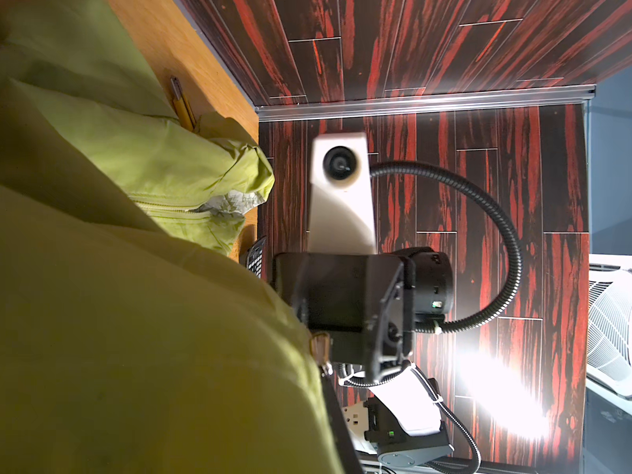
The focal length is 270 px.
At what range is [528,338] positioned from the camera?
0.76 meters

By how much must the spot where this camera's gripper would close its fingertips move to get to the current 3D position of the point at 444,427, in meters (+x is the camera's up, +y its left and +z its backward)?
(-0.197, -0.182, -0.280)

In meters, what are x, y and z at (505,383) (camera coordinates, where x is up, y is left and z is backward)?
(-0.393, -0.539, -0.771)

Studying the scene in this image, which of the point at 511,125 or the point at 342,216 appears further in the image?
the point at 511,125

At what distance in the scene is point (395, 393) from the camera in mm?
328

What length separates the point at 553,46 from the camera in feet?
1.92

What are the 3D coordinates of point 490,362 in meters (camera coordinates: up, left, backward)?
(-0.339, -0.502, -0.776)

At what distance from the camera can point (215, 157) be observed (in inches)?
13.86

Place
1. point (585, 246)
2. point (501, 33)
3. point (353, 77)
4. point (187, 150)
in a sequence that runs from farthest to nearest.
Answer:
point (585, 246) → point (353, 77) → point (501, 33) → point (187, 150)

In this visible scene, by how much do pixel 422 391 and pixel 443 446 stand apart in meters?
0.12

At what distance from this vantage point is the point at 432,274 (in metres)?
0.24

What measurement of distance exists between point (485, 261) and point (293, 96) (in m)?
0.72

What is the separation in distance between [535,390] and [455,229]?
475 mm

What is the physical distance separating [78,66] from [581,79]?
3.444 ft

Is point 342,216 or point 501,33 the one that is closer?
point 342,216

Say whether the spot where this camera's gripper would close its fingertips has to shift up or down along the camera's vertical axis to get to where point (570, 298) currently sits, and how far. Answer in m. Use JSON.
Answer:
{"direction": "down", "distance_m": 0.105}

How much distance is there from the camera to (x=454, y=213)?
2.617 feet

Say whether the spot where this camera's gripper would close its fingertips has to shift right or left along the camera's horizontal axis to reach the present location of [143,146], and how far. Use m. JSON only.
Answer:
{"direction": "left", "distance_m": 0.180}

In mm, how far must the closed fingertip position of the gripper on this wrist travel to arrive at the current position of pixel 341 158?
123

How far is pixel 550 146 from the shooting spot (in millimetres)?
778

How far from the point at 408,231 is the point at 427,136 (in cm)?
27.2

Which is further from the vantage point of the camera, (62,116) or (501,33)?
(501,33)

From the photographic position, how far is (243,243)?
713 mm

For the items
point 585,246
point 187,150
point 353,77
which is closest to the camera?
point 187,150

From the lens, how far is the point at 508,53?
2.005 ft

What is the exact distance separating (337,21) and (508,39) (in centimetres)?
35.6

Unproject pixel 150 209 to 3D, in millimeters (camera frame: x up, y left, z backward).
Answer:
(31, 200, -314)
